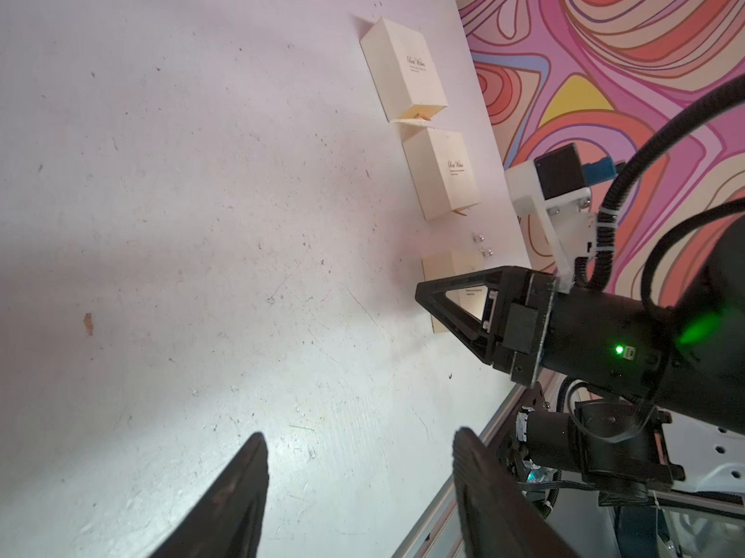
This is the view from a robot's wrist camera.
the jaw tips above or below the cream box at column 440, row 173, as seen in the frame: below
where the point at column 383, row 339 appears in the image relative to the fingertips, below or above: above
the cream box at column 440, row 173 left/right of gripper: right
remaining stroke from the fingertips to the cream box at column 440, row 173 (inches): 11.6
